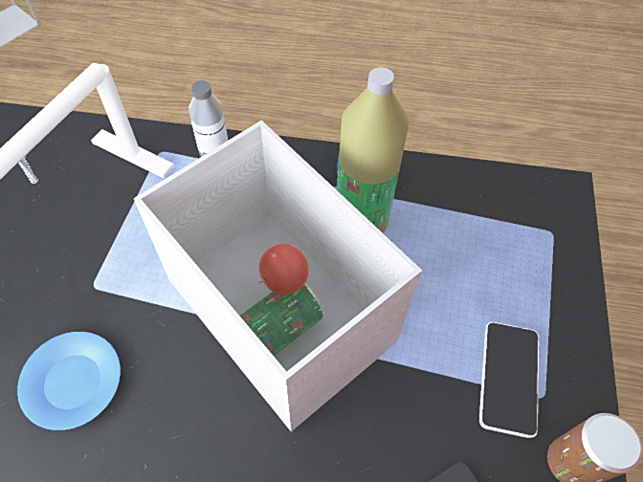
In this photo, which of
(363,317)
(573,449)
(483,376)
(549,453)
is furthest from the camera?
(483,376)

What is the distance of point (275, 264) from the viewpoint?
2.527ft

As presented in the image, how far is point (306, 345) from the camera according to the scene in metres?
0.855

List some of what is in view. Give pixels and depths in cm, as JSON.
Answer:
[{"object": "can", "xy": [595, 450], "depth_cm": 67.3}, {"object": "bottle", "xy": [372, 148], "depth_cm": 75.6}]

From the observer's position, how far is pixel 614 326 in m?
1.604

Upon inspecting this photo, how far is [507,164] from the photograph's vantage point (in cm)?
104.1

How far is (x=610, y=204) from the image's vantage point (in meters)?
1.812

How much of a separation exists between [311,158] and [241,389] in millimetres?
427

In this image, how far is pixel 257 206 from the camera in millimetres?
926

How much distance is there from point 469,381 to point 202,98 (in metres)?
0.583

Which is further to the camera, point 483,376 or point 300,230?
point 300,230

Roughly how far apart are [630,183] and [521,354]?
1.253 metres

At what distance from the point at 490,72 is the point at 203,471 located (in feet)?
5.821

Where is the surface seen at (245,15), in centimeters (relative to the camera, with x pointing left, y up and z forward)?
(29.2, 86.2, 224.2)

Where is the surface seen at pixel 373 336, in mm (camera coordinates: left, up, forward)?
(-65, -119, 737)

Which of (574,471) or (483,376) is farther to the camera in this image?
(483,376)

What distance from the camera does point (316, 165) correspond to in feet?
3.384

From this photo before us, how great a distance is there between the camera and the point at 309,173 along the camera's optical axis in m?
0.752
